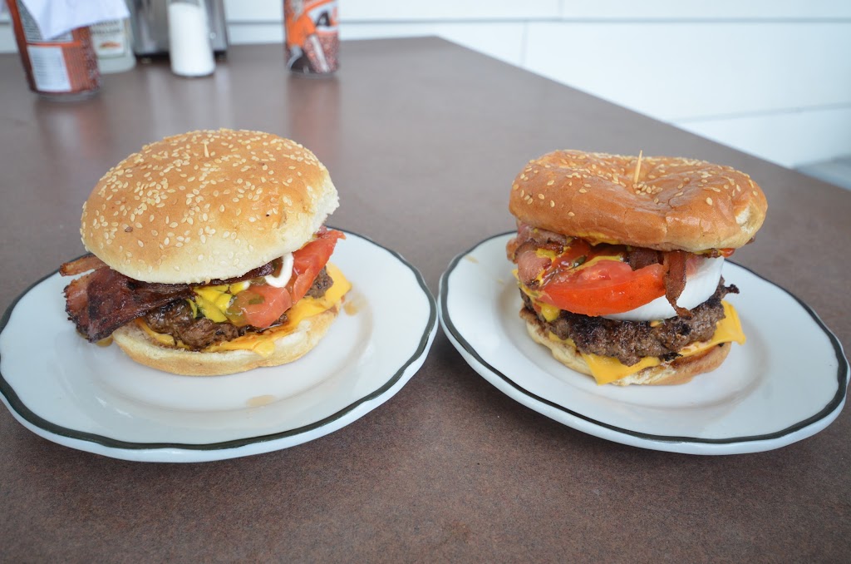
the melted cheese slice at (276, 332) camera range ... 34.7 centimeters.
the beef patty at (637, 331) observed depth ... 35.0 centimeters.
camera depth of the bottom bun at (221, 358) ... 33.7 centimeters.
